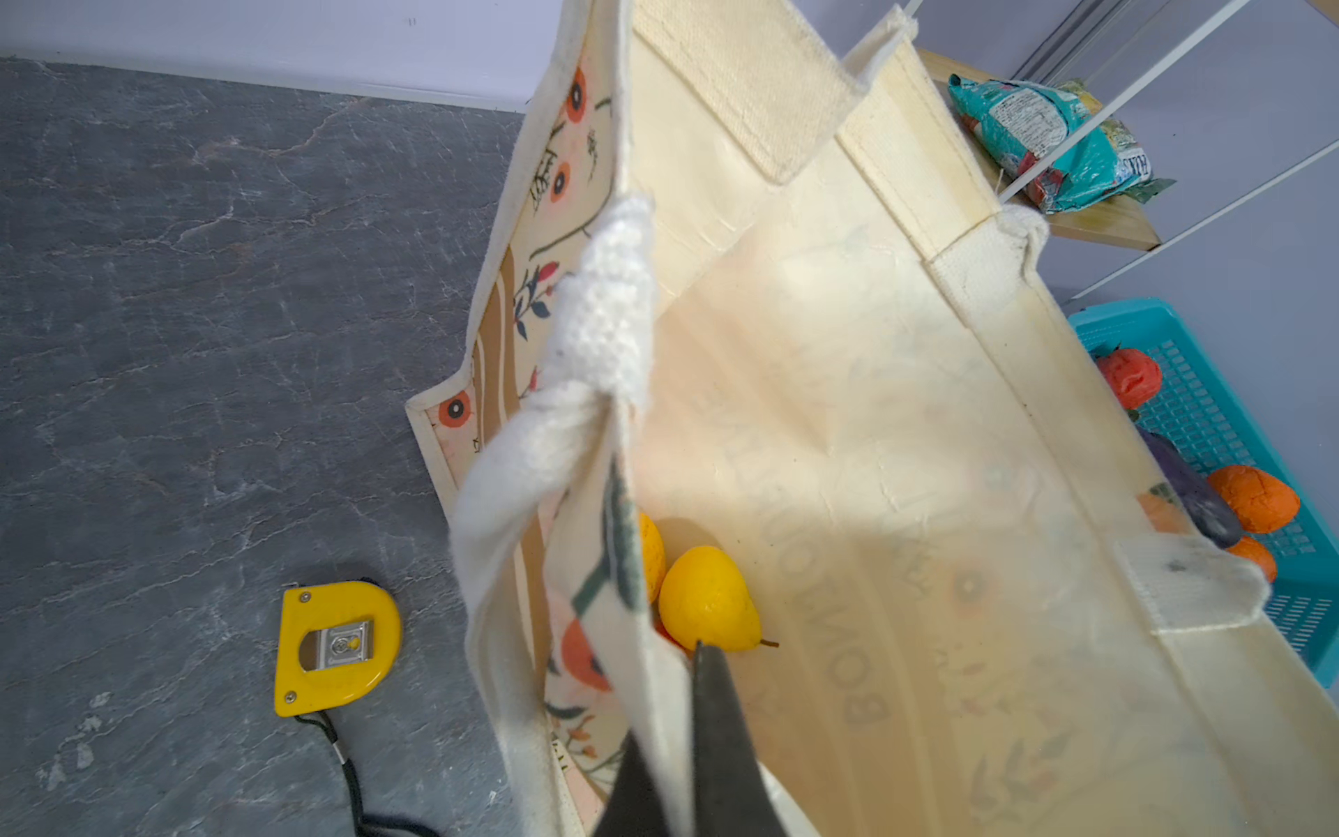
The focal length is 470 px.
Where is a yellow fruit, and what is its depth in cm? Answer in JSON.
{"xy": [708, 612], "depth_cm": 26.2}
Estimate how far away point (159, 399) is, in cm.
27.9
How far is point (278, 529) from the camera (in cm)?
27.5
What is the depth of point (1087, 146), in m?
0.413
